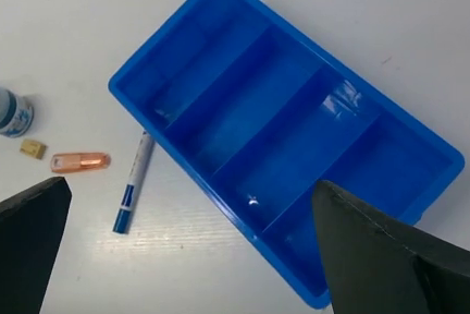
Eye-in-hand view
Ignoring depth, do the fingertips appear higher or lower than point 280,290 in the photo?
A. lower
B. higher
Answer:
B. higher
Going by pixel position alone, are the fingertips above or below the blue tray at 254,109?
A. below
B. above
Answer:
A. below
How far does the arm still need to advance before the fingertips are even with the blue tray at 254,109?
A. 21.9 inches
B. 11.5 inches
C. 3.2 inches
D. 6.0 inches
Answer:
B. 11.5 inches
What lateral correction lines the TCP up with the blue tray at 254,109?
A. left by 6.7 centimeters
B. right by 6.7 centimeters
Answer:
B. right by 6.7 centimeters
